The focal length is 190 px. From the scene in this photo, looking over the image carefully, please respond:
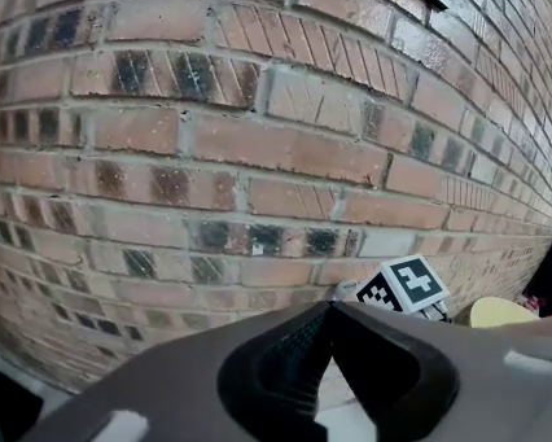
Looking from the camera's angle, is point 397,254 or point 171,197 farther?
point 397,254

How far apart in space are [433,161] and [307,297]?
314 mm

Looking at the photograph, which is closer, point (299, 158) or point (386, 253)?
point (299, 158)

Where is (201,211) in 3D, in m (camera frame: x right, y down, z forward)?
(-0.092, -0.011, 0.243)

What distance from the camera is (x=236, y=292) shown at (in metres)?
0.31

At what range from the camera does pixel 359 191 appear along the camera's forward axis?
247mm

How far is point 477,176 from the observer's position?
251 millimetres

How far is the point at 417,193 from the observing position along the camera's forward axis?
0.843ft

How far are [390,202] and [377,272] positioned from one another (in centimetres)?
12.3

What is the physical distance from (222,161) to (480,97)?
0.42 metres

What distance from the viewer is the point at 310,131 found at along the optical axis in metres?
0.21

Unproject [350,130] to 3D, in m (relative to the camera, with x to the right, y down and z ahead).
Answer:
(0.086, -0.111, 0.208)

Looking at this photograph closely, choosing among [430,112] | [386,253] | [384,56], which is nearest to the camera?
[384,56]

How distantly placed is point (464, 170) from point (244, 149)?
37.6 centimetres

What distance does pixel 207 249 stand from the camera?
0.27m

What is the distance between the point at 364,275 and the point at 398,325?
11.26 inches

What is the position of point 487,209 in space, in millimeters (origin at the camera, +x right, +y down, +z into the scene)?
(503, -23, 297)

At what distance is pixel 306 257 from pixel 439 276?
1.263 feet

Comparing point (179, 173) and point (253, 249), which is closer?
point (179, 173)

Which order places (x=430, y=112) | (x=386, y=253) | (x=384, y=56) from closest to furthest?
1. (x=384, y=56)
2. (x=430, y=112)
3. (x=386, y=253)

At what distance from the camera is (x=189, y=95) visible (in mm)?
181

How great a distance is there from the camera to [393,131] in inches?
8.25

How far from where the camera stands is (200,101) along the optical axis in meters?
0.18
